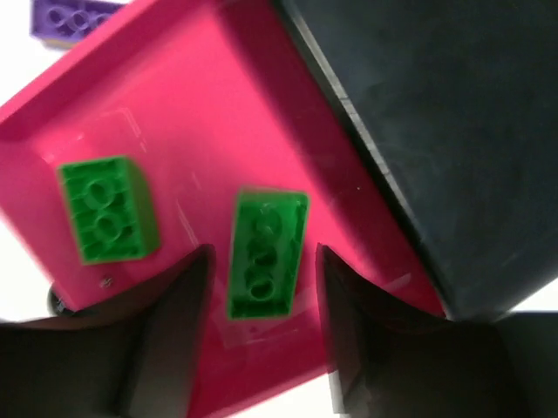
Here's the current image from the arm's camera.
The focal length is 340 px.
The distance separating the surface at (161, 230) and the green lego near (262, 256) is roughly 6.2 cm.
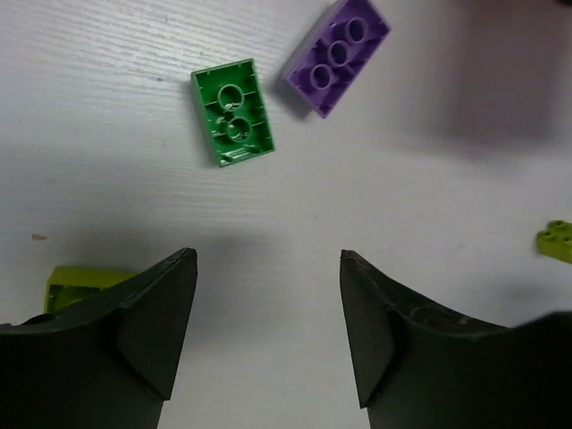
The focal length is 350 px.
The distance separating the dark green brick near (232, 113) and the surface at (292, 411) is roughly 22.6 cm.
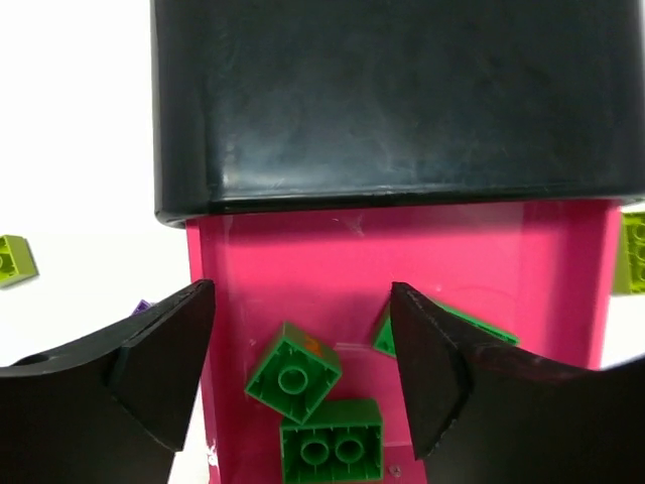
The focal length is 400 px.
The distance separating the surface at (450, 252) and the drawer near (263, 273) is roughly 9.0 cm.
